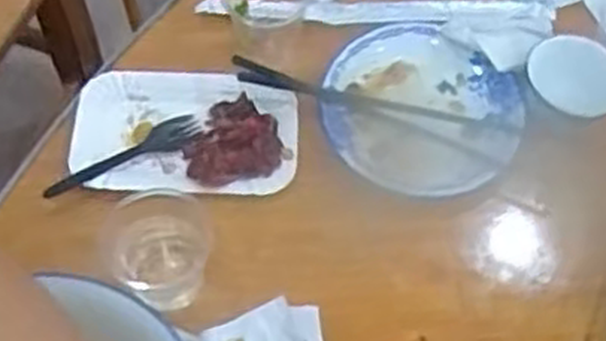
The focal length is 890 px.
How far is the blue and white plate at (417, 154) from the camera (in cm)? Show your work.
Opposite edges: (317, 109), (525, 109)
Physical span ≈ 16.2 cm
Span in pixels = 525 − 317 = 208 px
Distance from the camera = focal length × physical span / span in pixels = 890 × 16.2 / 208 = 69.3 cm
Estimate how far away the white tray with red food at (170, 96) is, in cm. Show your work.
Opposite edges: (72, 129), (299, 136)
Physical span ≈ 17.0 cm
Span in pixels = √((299 − 72)² + (136 − 129)²) = 227 px
Distance from the camera = focal length × physical span / span in pixels = 890 × 17.0 / 227 = 66.7 cm
